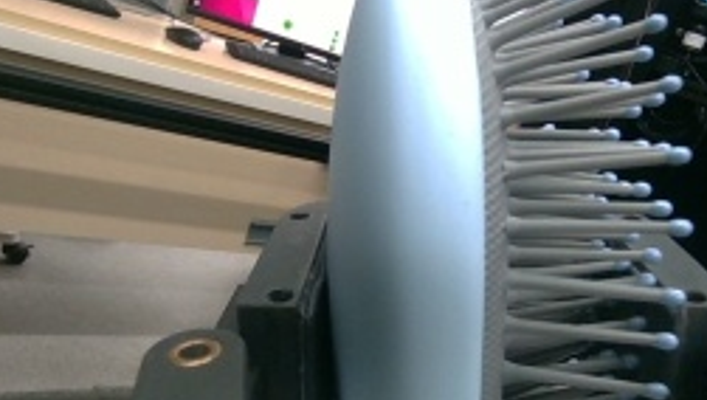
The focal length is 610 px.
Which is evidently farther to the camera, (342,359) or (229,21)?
(229,21)

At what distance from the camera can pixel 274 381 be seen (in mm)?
82

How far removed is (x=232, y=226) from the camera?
1.43 metres

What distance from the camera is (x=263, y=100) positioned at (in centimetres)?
126.9

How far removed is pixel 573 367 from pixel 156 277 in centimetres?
189.4

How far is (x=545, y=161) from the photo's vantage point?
8.9 cm

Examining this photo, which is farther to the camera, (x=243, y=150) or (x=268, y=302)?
(x=243, y=150)

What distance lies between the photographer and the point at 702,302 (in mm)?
79

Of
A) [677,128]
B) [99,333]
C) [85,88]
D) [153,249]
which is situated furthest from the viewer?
[153,249]

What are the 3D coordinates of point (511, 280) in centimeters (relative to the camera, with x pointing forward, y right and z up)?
(8.3, 2.2, -1.1)

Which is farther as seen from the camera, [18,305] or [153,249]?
[153,249]

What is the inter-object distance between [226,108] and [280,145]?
0.28 m

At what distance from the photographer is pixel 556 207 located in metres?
0.09

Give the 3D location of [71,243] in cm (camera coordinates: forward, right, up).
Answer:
(189.0, -84.0, -13.3)

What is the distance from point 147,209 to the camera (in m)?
1.33

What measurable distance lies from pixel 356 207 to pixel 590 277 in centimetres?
3.8

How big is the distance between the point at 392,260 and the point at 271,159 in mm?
1330

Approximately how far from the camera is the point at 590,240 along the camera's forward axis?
0.09m

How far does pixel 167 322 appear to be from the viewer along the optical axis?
65.65 inches

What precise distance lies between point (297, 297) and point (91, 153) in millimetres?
1257

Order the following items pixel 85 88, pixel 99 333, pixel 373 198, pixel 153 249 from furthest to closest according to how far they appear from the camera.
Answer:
pixel 153 249, pixel 99 333, pixel 85 88, pixel 373 198

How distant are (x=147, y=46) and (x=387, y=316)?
4.032 ft

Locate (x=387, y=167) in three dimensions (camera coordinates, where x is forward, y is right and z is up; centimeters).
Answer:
(7.4, 0.4, 0.4)
